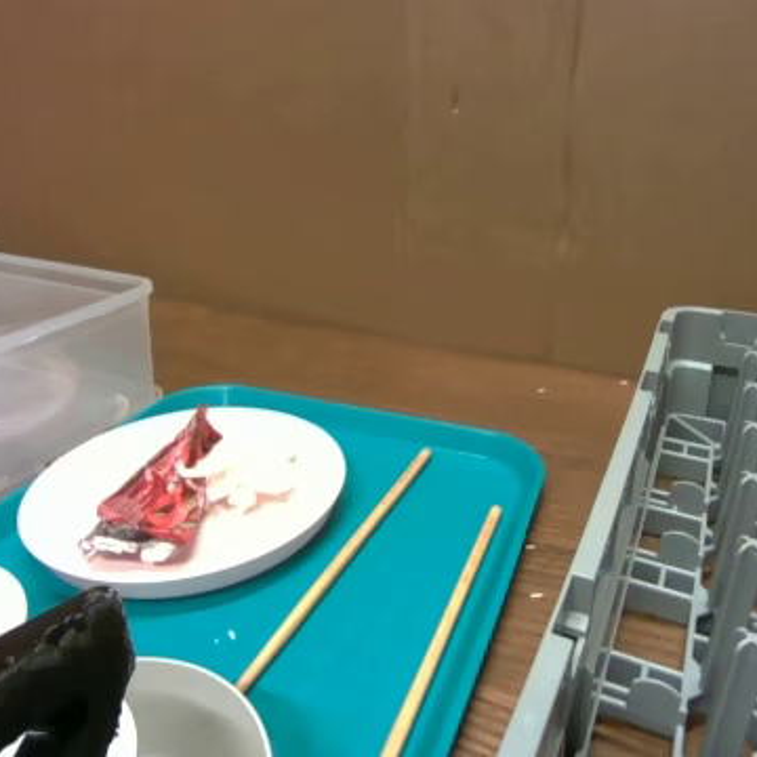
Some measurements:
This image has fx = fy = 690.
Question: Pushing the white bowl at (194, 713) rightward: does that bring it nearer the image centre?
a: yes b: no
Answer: a

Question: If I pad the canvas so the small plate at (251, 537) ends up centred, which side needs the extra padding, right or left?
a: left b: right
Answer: a

